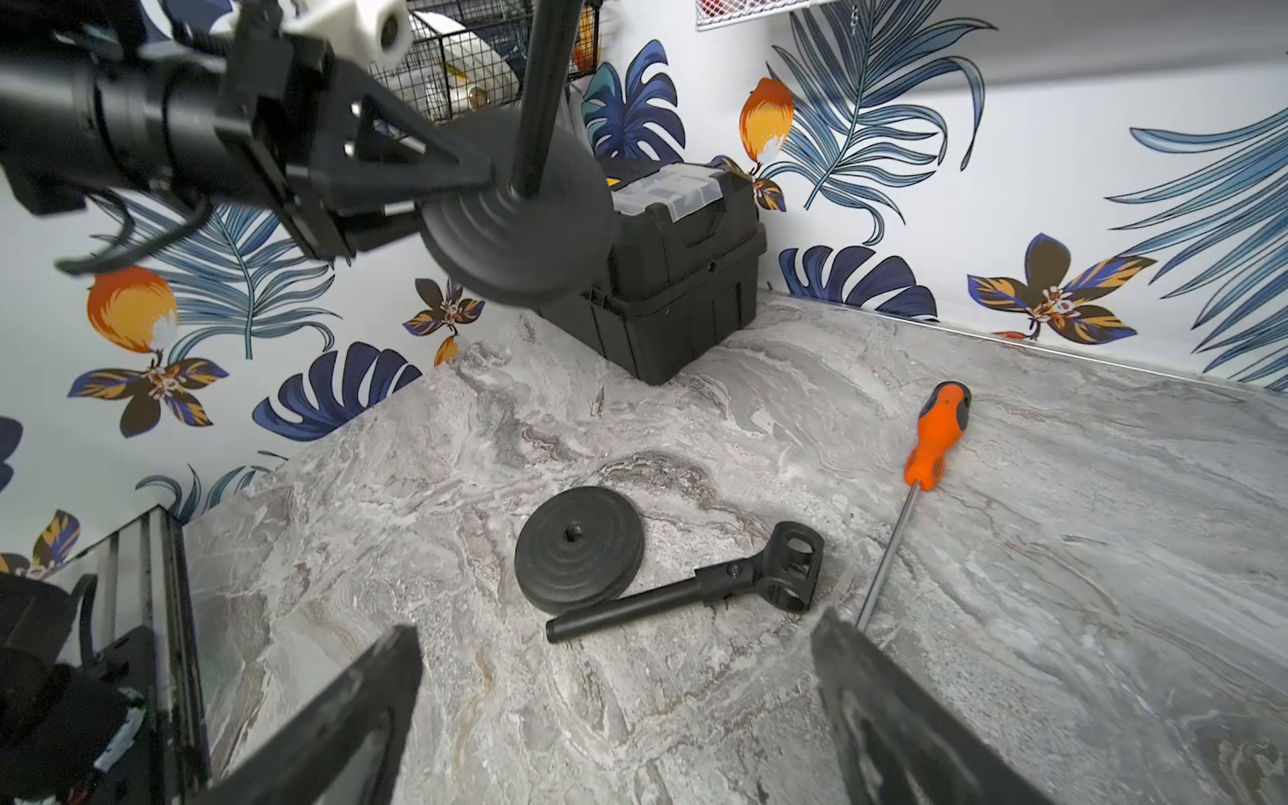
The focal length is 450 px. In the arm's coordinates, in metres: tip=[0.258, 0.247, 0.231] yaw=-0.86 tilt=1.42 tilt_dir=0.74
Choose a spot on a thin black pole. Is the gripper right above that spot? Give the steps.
Thin black pole: at (525, 172)
Spot straight below the gripper: below the picture
Error right in the picture ≈ -0.041 m
Error up in the picture ≈ 0.200 m
Picture right, in the arm's axes = (cos(yaw), sin(yaw)) = (cos(-0.86), sin(-0.86)) = (0.652, -0.758)
Picture up, in the arm's axes = (-sin(yaw), cos(yaw)) = (0.758, 0.652)
Move = error right × picture right + error up × picture up = -0.041 × (0.652, -0.758) + 0.200 × (0.758, 0.652) = (0.125, 0.161) m
Target = tip + move = (0.258, 0.247) + (0.125, 0.161) = (0.383, 0.408) m
Length of the move = √(0.125² + 0.161²) = 0.204 m
Lined up (within 0.02 m)? 0.204 ≥ 0.02, so no
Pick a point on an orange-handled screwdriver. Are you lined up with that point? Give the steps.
Orange-handled screwdriver: at (946, 412)
Spot straight below the gripper: below the picture
Error right in the picture ≈ 0.237 m
Error up in the picture ≈ 0.251 m
Picture right, in the arm's axes = (cos(yaw), sin(yaw)) = (cos(-0.86), sin(-0.86)) = (0.652, -0.758)
Picture up, in the arm's axes = (-sin(yaw), cos(yaw)) = (0.758, 0.652)
Move = error right × picture right + error up × picture up = 0.237 × (0.652, -0.758) + 0.251 × (0.758, 0.652) = (0.345, -0.016) m
Target = tip + move = (0.258, 0.247) + (0.345, -0.016) = (0.603, 0.231) m
Length of the move = √(0.345² + (-0.016)²) = 0.345 m
Lined up (within 0.02 m)? 0.345 ≥ 0.02, so no
